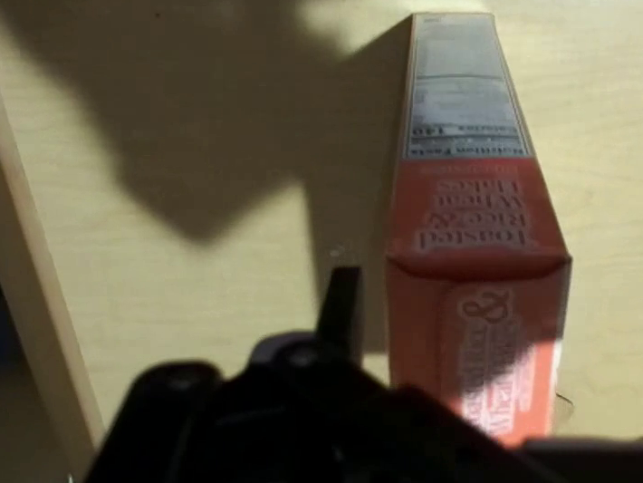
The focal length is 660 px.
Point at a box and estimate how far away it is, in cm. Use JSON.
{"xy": [477, 269], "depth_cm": 17.4}
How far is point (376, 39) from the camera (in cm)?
41.5
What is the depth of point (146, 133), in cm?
45.2
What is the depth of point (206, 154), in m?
0.46
